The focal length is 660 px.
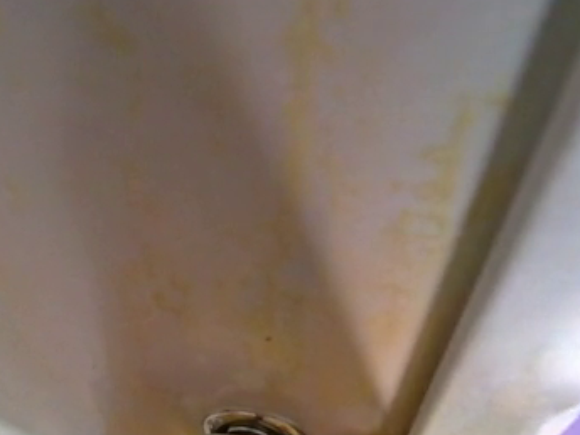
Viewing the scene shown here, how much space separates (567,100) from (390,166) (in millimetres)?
12

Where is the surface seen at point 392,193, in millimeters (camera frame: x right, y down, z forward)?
(8, -2, 54)

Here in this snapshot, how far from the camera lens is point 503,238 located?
0.182 ft

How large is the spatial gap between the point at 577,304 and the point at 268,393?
0.112 feet

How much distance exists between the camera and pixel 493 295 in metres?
0.06

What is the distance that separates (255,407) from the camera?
0.08m

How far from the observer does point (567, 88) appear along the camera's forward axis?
0.05 metres

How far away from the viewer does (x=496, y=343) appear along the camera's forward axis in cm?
6.4

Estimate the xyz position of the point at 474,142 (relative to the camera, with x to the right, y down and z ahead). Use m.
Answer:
(0.013, -0.005, 0.050)

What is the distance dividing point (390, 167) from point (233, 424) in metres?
0.04

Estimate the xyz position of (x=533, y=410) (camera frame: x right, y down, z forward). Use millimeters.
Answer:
(25, 20, 72)

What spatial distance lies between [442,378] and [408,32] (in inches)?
1.45

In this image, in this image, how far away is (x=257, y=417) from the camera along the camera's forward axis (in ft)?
0.27

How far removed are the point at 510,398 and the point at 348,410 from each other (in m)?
0.02

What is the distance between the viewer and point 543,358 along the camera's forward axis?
0.07m

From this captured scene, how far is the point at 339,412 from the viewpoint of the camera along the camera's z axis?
76 millimetres

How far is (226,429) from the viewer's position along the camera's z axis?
0.268 feet

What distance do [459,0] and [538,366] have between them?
3.8cm
